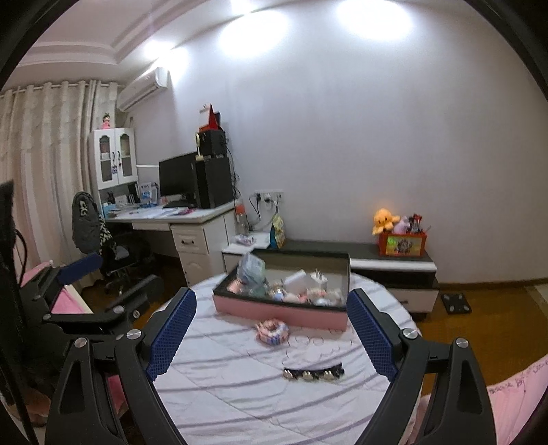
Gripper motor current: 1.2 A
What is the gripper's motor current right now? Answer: 1.2 A
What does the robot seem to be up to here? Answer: Sorting or picking up objects
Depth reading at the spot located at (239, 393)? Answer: 24.1 centimetres
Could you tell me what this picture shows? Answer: A black two-fingered gripper is held over a white surface with a ring-shaped item, a dark strip-like object and an open box of assorted things, in a room with a desk and low cabinets.
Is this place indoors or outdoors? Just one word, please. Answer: Indoors
